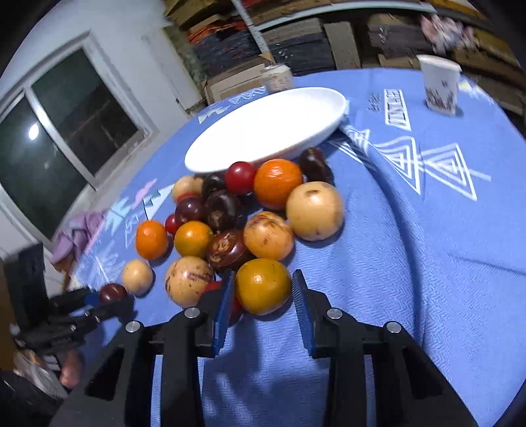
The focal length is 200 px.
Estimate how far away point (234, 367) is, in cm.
11.3
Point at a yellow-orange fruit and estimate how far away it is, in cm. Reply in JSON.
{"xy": [263, 286], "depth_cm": 11.3}
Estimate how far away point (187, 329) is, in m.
0.067
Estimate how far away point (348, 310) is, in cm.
10.9
